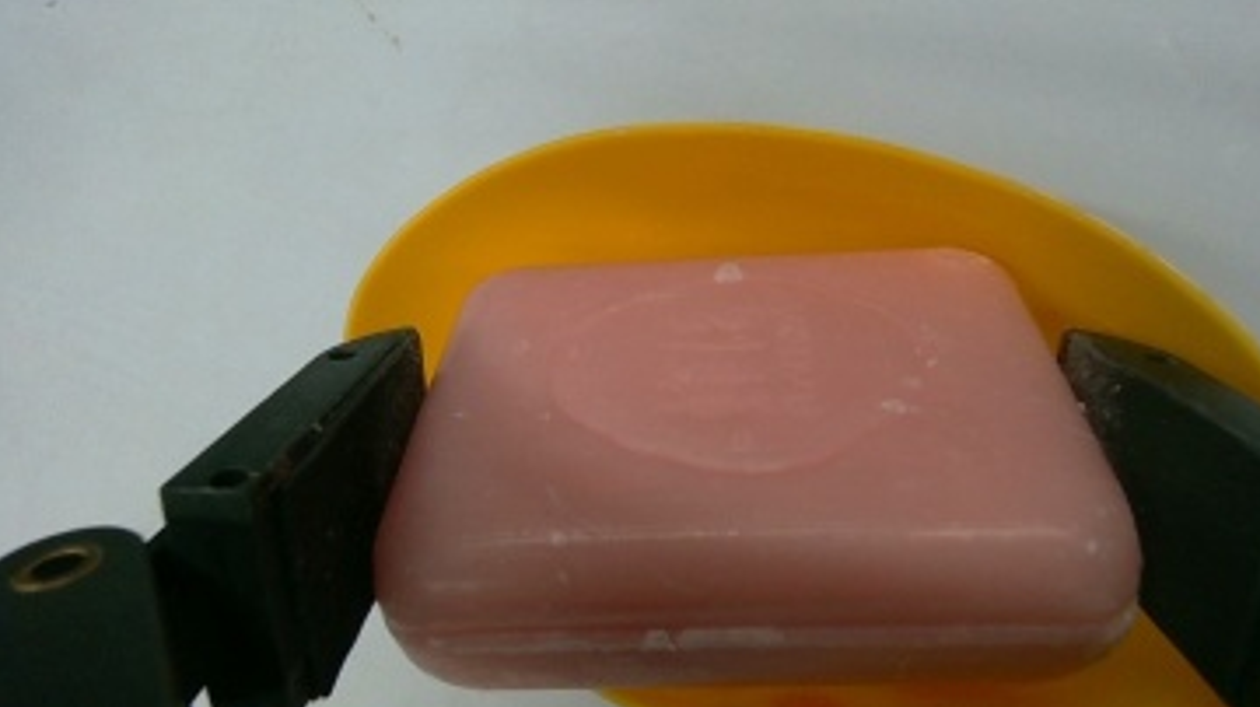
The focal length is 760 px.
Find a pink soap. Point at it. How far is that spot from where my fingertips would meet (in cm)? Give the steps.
Where the fingertips would meet: pixel (730, 397), depth ≈ 11.2 cm
Pink soap: pixel (757, 477), depth ≈ 7.2 cm
Forward = object depth − fingertip depth = 7.2 − 11.2 = -4.0 cm
Right of the fingertips ≈ -0.1 cm
Down from the fingertips ≈ 0.5 cm
Distance = √(forward² + right² + down²) = √((-4.0)² + (-0.1)² + 0.5²) = 4.0 cm
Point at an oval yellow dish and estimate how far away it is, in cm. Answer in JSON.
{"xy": [684, 190], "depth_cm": 11.4}
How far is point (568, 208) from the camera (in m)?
0.12
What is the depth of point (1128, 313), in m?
0.08
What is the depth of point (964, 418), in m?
0.08
